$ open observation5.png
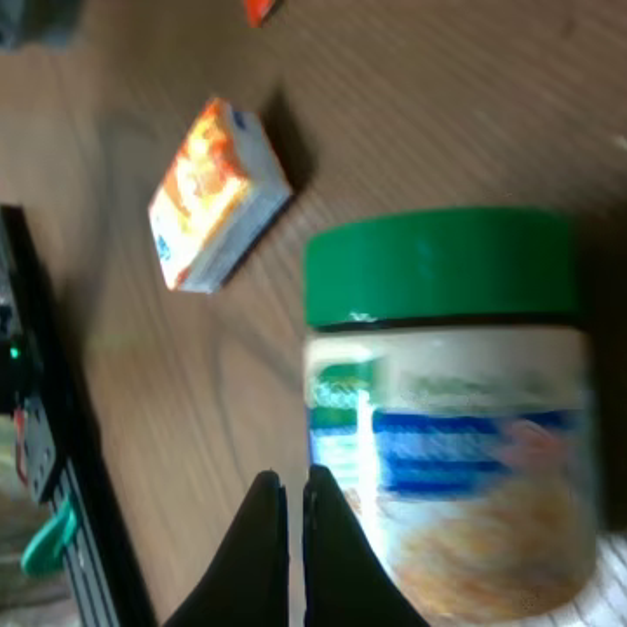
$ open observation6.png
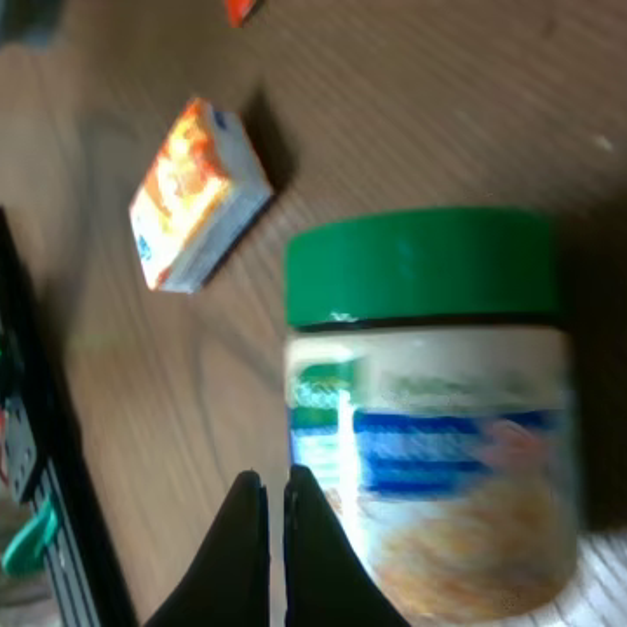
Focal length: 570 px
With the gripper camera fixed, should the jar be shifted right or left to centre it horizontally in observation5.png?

left

